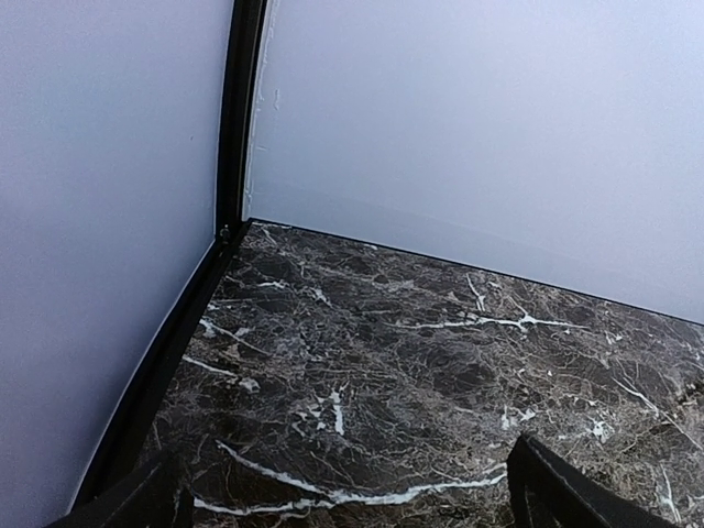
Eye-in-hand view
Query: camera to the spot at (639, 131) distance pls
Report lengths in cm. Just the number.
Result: 37.8
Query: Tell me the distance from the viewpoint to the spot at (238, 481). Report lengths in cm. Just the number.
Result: 21.3
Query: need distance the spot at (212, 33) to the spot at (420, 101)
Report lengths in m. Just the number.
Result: 0.241
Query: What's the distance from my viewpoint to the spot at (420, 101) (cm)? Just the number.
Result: 40.3
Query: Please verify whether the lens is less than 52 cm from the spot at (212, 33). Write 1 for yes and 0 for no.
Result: 1
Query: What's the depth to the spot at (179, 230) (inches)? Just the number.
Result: 14.1
